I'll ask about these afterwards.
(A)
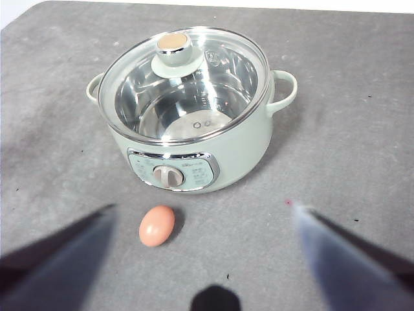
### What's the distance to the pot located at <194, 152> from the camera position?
The camera is 345mm from the pot located at <194, 152>.

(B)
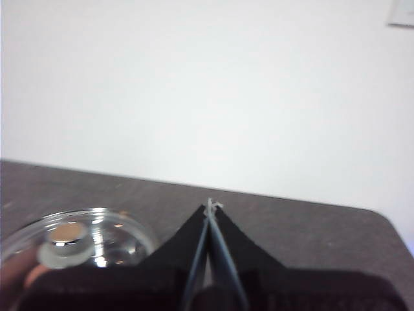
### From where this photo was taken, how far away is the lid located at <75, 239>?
Roughly 365mm from the viewpoint.

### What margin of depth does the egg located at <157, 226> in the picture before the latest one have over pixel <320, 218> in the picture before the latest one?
271mm more distance.

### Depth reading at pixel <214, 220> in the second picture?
110mm.

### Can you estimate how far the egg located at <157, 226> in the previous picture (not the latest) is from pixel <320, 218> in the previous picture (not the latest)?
Around 303mm, point to point.

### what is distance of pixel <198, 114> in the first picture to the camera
The camera is 522mm from pixel <198, 114> in the first picture.

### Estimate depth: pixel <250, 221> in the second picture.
About 721mm from the camera.

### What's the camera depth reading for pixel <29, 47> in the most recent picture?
Looks like 725mm.

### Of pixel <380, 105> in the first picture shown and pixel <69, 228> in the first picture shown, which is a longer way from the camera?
pixel <380, 105> in the first picture shown

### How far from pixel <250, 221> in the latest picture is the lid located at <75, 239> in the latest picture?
Around 448mm.

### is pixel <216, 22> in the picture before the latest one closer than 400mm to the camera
nope

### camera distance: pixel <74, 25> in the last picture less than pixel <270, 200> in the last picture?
yep

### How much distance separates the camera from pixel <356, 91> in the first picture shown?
Close to 523mm.

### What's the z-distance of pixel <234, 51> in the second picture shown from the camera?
670mm, roughly.

